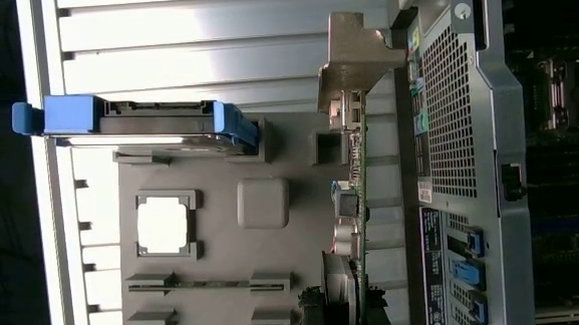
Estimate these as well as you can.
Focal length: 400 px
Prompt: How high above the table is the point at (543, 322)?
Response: approximately 0.02m

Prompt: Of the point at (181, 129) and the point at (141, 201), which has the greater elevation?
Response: the point at (181, 129)

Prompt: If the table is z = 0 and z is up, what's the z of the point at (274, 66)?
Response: approximately 0.00m

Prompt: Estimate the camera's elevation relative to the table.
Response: approximately 0.37m

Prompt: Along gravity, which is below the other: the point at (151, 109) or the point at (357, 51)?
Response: the point at (151, 109)

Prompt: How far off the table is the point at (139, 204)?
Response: approximately 0.02m

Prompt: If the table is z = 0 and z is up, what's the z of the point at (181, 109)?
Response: approximately 0.15m

